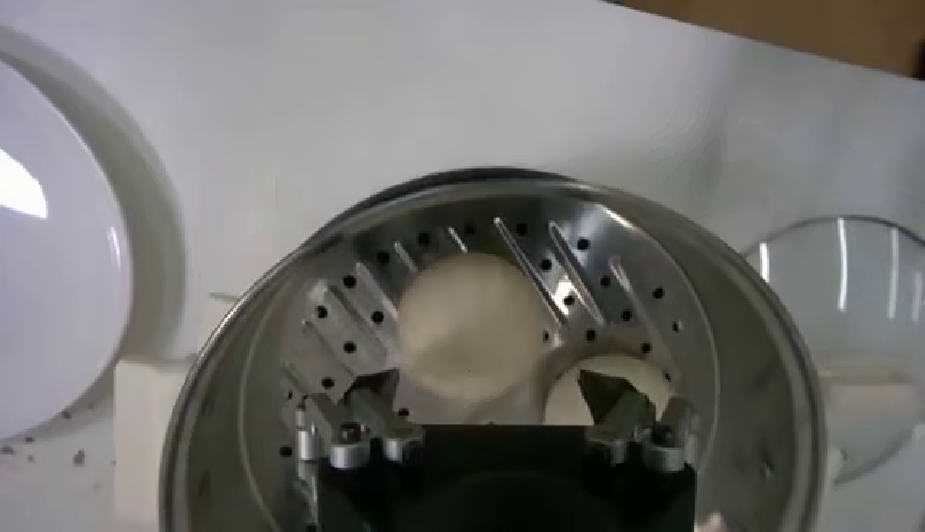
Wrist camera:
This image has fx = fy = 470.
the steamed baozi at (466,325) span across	6.9 cm.
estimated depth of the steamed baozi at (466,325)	21.2 cm.
